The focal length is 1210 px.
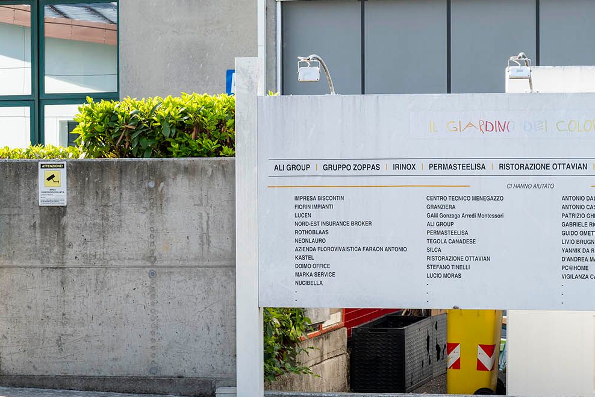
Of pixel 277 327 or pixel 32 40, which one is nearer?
pixel 277 327

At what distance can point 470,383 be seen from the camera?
35.5 ft

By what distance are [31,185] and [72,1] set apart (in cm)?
868

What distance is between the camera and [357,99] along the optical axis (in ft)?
30.2

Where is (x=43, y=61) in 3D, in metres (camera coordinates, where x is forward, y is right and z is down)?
(18.27, -3.84, -2.06)

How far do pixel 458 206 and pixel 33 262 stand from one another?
3522mm

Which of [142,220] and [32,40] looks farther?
[32,40]

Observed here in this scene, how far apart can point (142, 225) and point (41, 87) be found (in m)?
9.14

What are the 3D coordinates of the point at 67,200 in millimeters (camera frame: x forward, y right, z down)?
(9905, -1882, 15)

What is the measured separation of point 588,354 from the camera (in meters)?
9.43

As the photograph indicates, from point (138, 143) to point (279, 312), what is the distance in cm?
182

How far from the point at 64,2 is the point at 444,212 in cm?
1058

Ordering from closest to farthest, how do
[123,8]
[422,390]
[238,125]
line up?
[238,125]
[422,390]
[123,8]

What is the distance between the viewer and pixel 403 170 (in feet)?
30.0

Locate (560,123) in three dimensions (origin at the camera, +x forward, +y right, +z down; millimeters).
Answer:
(8951, 1955, -558)

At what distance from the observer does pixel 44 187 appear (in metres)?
9.91

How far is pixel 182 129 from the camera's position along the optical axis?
395 inches

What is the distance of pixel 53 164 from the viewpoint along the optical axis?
9.87 meters

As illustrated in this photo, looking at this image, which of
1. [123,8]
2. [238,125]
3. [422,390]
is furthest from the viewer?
[123,8]

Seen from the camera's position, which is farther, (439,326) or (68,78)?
(68,78)

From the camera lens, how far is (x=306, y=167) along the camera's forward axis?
30.5 feet

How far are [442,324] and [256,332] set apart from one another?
3937mm

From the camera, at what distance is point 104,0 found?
1791 cm
